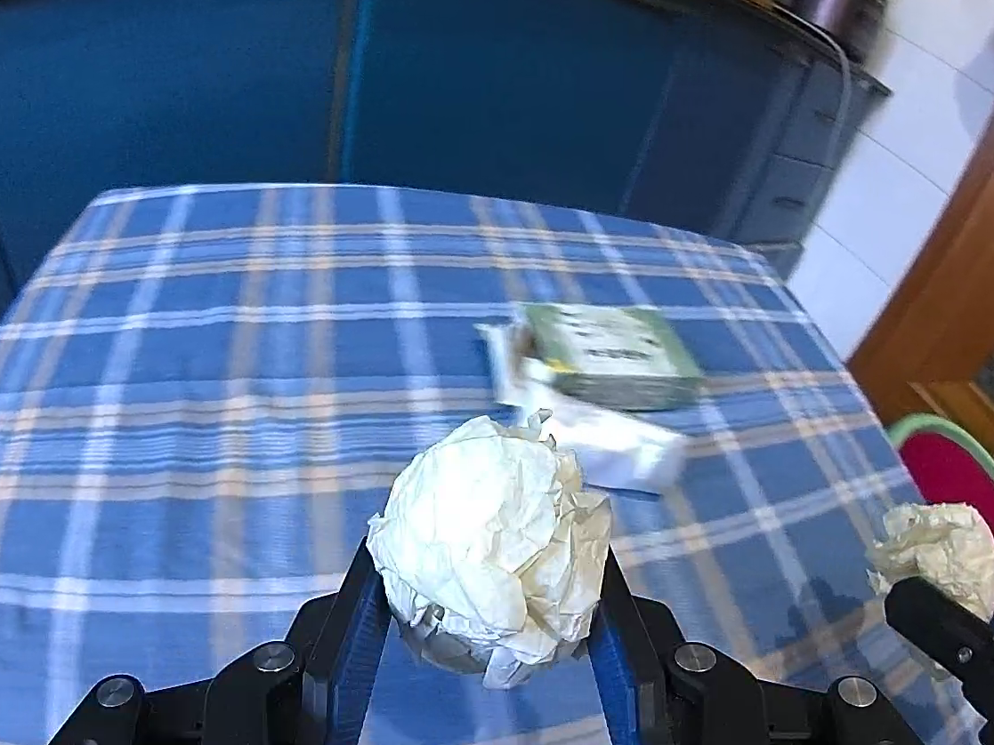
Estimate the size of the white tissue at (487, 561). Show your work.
Real size: about 4.7 cm
Opposite edges: (415, 646), (575, 458)
Size in pixels = sqrt((575 - 415)^2 + (646 - 458)^2) = 247 px
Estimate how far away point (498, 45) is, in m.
0.515
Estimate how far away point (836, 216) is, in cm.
115.9
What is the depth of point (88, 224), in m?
0.298
